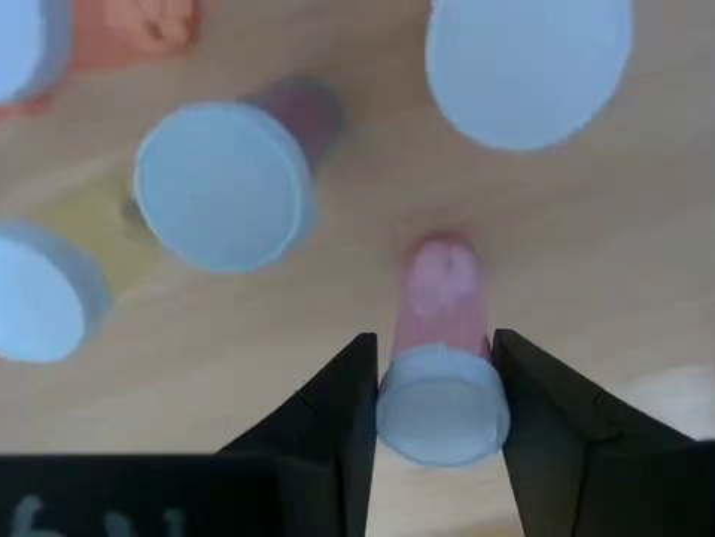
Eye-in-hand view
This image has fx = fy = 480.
How far off is the pink vial located at column 440, row 390 from whoever took this picture in m? Round it. Use a full sentence.
Answer: The pink vial located at column 440, row 390 sits 0.08 m from the camera.
distance camera the spot at column 413, row 437
Answer in m. Round it. Use a full sentence.
Answer: The spot at column 413, row 437 lies at roughly 0.09 m from the camera.
Which one's further back, the spot at column 528, row 127 or the spot at column 15, row 149? Use a full sentence.
Answer: Between the spot at column 15, row 149 and the spot at column 528, row 127, the one that lies farther from the camera is the spot at column 15, row 149.
Relative to the spot at column 592, row 396, how far back does the spot at column 374, row 346 sit in m? Round it. Use a full sentence.
Answer: The range offset of the spot at column 374, row 346 beyond the spot at column 592, row 396 is 0.03 m.
Say the depth of the spot at column 69, row 345. Answer in m. Round it. Use a full sentence.
Answer: Seen from the camera, the spot at column 69, row 345 lies at a depth of 0.09 m.
Tell me the distance from the camera to the spot at column 408, row 105. Answer in m. Round it. Use a full sentence.
Answer: The spot at column 408, row 105 appears at a camera distance of 0.12 m.
What is the distance between the pink vial located at column 440, row 390 and the spot at column 15, row 149, measured point to point in m? Round it. Use a full sentence.
Answer: The straight-line distance between the pink vial located at column 440, row 390 and the spot at column 15, row 149 is 0.13 m.
